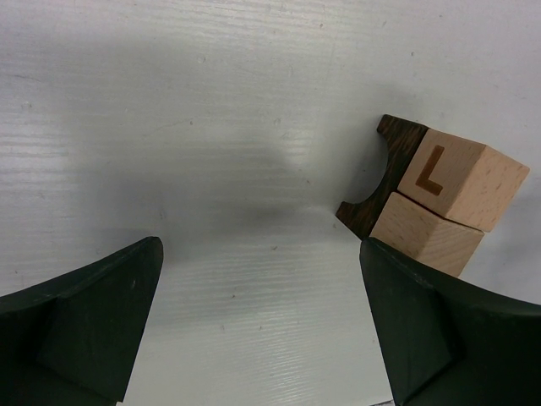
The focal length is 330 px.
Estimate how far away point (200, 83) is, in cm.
13.3
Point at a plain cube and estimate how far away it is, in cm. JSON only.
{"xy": [423, 237], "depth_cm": 13.1}
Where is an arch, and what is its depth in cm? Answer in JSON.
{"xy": [392, 176], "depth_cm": 15.2}
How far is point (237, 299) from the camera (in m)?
0.184
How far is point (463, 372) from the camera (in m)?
0.070
